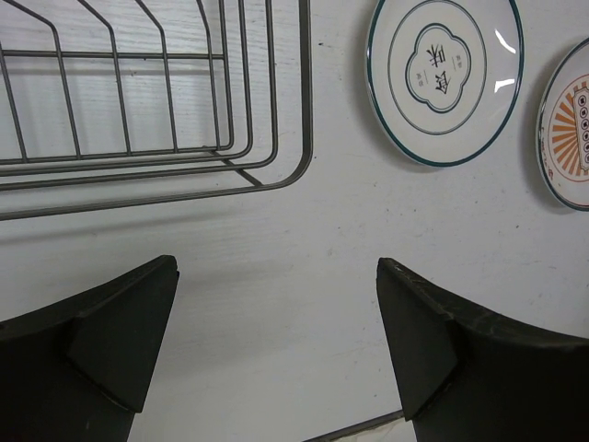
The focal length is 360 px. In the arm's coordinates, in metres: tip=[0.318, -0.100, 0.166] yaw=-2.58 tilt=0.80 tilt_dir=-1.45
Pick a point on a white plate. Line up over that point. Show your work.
White plate: at (444, 64)
Where the gripper would land: (205, 214)
Offset right in the image ~ 0.227 m
Offset up in the image ~ 0.131 m
Image right, in the arm's axes = (cos(yaw), sin(yaw)) = (cos(-2.58), sin(-2.58)) = (-0.846, -0.533)
Image up, in the arm's axes = (-sin(yaw), cos(yaw)) = (0.533, -0.846)
Move = offset right * image right + offset up * image up = 0.227 * (-0.846, -0.533) + 0.131 * (0.533, -0.846) = (-0.122, -0.232) m
Target = tip + move = (0.318, -0.100) + (-0.122, -0.232) = (0.196, -0.332) m
Distance to move = sqrt((-0.122)**2 + (-0.232)**2) = 0.262 m
Lined up already (within 0.02 m)? 0.262 >= 0.02, so no
